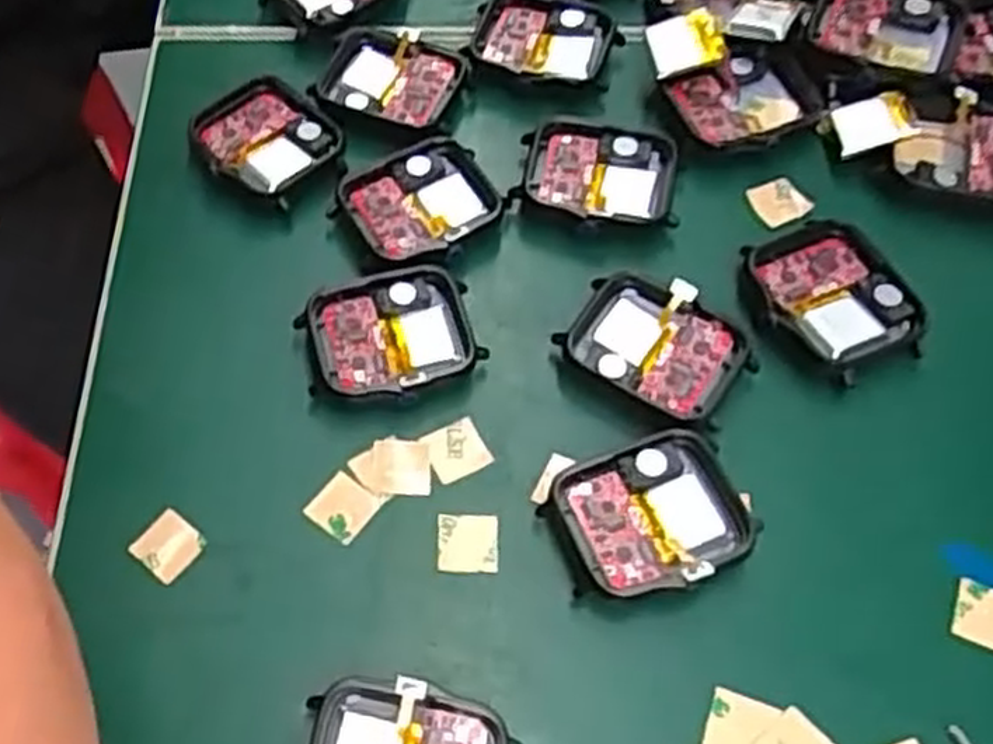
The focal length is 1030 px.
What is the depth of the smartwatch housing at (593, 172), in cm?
31.1
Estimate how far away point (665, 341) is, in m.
0.276
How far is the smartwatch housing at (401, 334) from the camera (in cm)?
28.8
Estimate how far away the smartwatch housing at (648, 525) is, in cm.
25.8
